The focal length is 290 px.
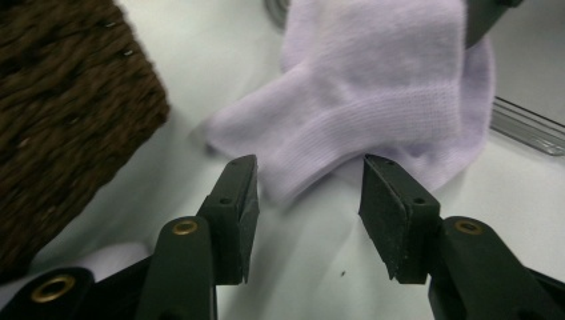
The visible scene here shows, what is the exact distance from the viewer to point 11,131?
0.078m

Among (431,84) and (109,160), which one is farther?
(109,160)

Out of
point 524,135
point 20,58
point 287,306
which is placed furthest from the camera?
point 524,135

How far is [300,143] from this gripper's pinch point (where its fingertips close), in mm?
26

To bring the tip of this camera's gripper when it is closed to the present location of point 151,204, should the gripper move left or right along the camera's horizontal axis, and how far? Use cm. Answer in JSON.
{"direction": "left", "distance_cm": 6.2}

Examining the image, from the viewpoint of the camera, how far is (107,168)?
11.2 cm

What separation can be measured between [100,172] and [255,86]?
0.077 metres

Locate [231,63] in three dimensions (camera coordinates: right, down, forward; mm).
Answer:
(-27, -50, 148)

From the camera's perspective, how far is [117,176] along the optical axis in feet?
0.393

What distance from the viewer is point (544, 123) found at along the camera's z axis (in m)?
0.131

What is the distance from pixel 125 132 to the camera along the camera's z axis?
111 mm

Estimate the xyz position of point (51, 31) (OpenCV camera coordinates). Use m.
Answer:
(-0.060, -0.033, 0.074)

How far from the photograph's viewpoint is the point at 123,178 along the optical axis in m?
0.120

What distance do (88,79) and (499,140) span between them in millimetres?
165

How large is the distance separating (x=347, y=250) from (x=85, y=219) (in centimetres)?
10.2

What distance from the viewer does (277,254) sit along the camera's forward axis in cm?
10.9

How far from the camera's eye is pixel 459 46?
73 mm

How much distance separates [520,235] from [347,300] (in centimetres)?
7.5

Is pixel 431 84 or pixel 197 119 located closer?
pixel 431 84

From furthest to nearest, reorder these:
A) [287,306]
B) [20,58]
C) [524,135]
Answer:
[524,135], [287,306], [20,58]

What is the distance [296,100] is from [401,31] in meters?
0.034

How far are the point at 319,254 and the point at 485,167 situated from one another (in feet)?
0.272

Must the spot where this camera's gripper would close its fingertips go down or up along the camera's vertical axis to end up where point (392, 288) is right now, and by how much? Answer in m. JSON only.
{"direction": "down", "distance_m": 0.039}

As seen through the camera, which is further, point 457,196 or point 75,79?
point 457,196

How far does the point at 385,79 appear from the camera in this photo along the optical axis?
8.0cm

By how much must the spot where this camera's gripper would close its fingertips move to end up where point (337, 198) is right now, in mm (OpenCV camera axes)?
(13, 8, 5)

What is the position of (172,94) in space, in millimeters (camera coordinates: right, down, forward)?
(-53, -32, 139)
